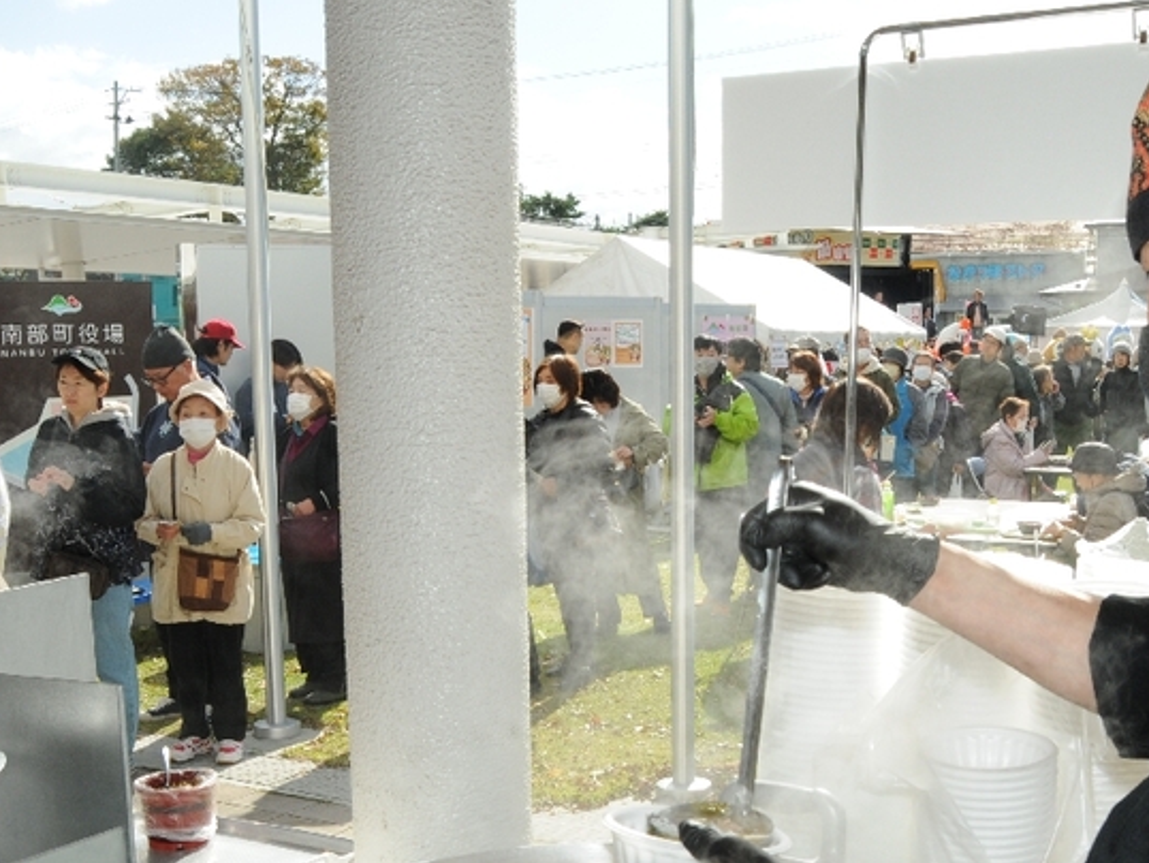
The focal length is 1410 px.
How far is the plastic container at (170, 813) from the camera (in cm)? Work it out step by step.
Edge pixels: (134, 795), (216, 795)
Real span ≈ 15.2 cm
Span in the image = 216 - 134 = 82 px
Depth = focal length × real span / span in the image = 1410 × 15.2 / 82 = 261.4 cm
